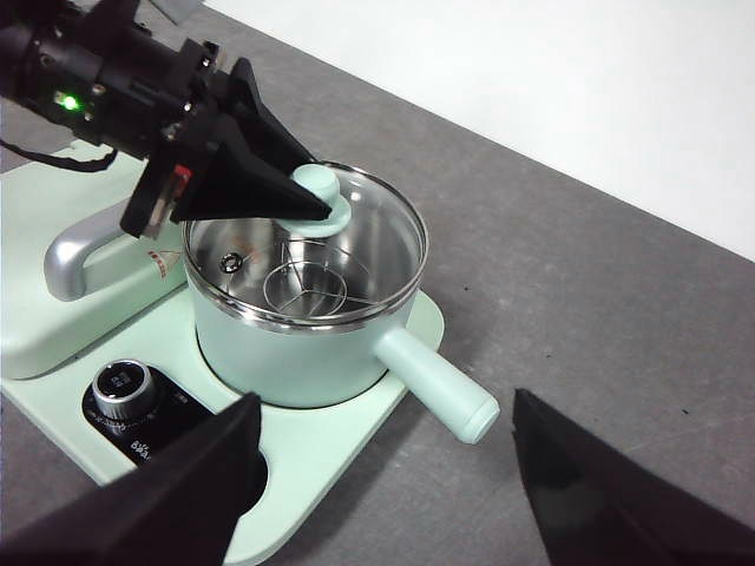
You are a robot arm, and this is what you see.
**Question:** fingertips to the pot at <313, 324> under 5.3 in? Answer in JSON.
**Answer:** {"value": false}

